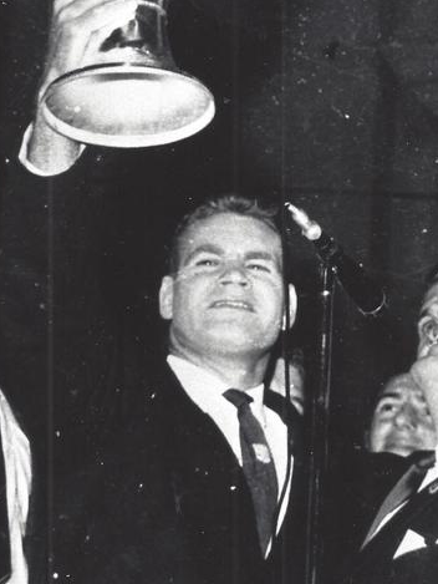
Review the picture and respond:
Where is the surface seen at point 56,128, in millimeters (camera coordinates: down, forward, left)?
(-258, 2672, 257)

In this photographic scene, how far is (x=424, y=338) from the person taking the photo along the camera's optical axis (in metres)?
3.54

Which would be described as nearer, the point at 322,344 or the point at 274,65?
the point at 322,344

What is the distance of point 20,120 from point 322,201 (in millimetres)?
1385

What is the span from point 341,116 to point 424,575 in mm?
3768

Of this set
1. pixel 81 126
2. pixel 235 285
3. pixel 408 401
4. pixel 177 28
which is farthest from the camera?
pixel 177 28

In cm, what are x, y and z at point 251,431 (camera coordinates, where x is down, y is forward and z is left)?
(27, 323, -6)

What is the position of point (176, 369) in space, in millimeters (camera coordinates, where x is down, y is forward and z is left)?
(153, 3373, 85)

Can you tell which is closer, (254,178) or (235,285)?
(235,285)

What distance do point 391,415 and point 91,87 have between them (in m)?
1.93

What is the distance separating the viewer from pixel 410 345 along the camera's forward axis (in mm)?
5829

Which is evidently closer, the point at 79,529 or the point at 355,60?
the point at 79,529

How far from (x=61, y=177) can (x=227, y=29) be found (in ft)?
3.57

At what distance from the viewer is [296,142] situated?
20.5 ft

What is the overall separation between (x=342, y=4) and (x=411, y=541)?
12.9 feet

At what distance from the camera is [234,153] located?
6.14m

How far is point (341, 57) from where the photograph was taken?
635cm

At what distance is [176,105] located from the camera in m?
2.71

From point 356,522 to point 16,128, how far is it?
2.23 m

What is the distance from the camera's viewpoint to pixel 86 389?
11.6 ft

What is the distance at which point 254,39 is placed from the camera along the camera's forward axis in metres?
6.37

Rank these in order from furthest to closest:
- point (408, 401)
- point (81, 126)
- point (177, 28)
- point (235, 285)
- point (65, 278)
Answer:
point (177, 28) > point (65, 278) > point (408, 401) > point (235, 285) > point (81, 126)

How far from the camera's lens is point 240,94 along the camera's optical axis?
654 centimetres
